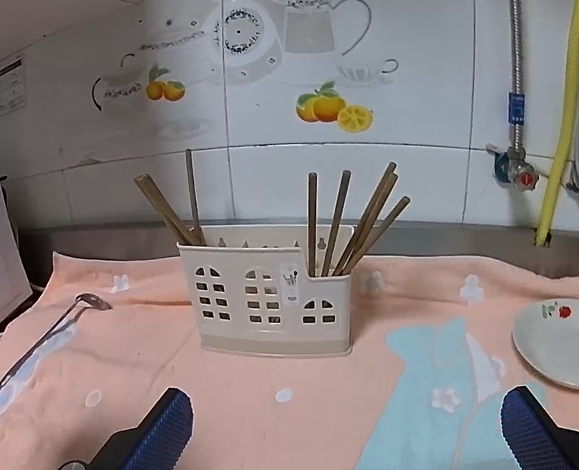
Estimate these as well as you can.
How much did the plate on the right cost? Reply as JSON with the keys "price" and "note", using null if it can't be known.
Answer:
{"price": null, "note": "The photo does not show what the plate cost."}
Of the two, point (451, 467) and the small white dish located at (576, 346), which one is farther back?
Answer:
the small white dish located at (576, 346)
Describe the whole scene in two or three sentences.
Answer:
A white plastic utensil holder with several chopsticks in it stands on a pink patterned cloth, with a metal ladle or spoon to the left and part of a white plate to the right. Behind it is a white tiled wall decorated with fruit and crockery, with a valve and a yellow hose at the right. Two dark gripper fingers show at the bottom of the view.
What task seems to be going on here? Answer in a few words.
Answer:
Probably handling or tidying kitchen utensils.
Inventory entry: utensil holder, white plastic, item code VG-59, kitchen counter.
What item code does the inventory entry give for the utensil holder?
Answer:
The item code for the utensil holder is VG-59.
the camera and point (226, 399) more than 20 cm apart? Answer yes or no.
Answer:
yes
